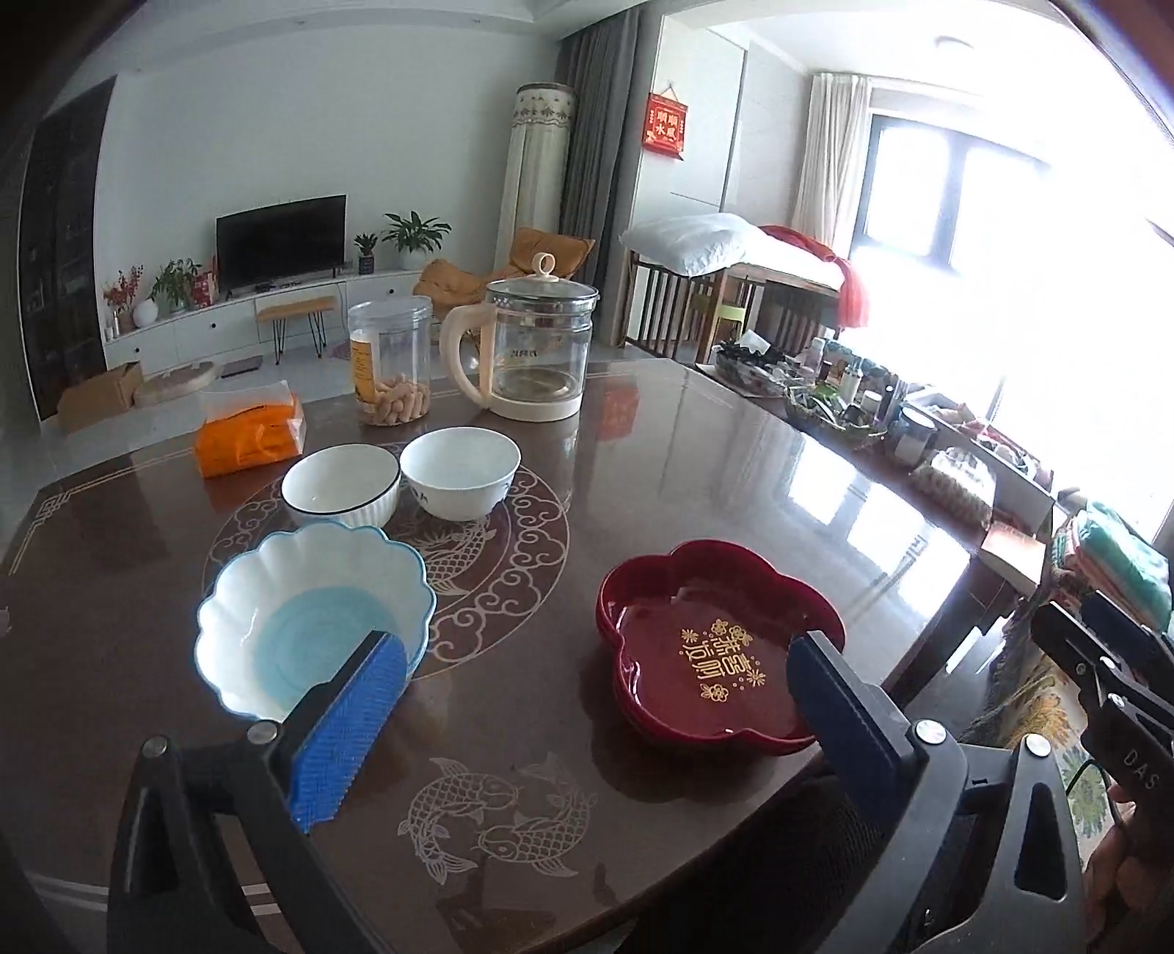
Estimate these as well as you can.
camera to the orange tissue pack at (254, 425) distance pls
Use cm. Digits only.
42.6
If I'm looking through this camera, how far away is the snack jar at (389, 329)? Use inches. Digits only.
19.3
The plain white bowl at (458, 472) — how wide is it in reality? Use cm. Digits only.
10.5
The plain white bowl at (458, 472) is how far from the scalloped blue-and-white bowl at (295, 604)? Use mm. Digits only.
209
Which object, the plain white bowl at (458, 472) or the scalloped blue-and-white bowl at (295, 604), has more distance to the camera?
plain white bowl
